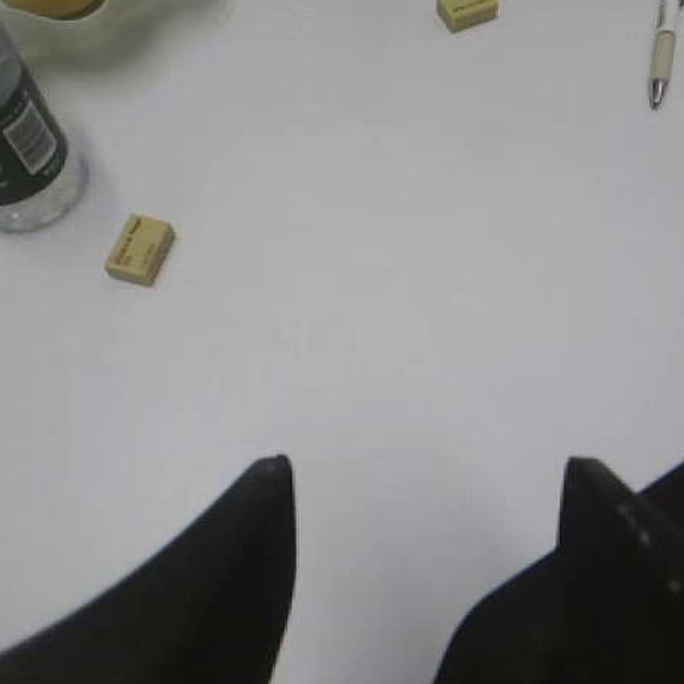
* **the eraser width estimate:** 2.4 cm.
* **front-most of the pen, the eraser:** The eraser.
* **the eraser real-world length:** 3.4 cm.
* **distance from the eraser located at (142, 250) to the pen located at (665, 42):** 32.4 cm.
